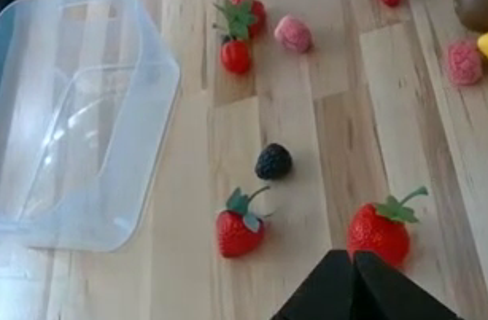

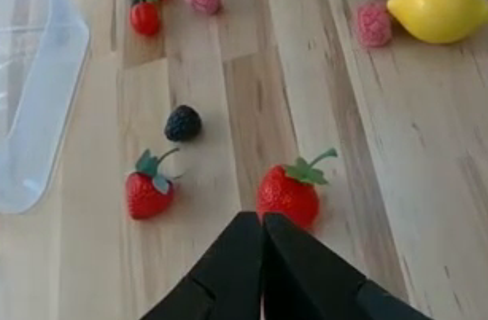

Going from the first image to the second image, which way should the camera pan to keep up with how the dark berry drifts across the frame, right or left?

left

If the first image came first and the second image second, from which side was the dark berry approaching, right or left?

right

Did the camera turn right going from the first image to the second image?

yes

